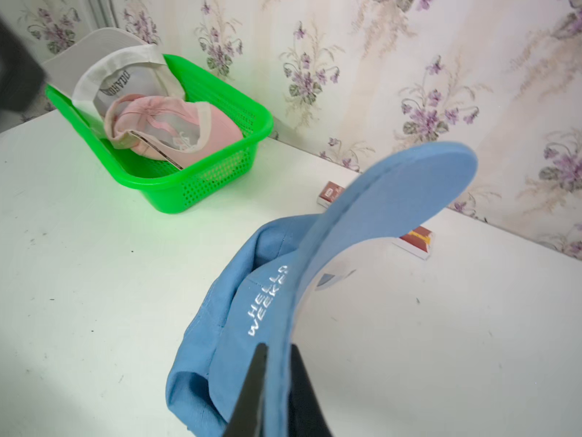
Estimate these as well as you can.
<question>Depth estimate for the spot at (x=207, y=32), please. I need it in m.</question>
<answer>0.513 m</answer>
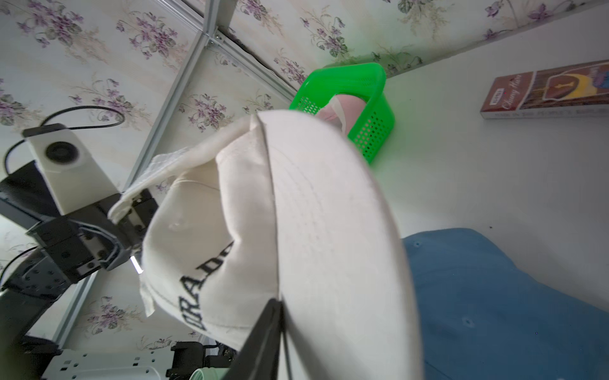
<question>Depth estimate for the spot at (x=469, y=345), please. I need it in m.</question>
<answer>0.131 m</answer>
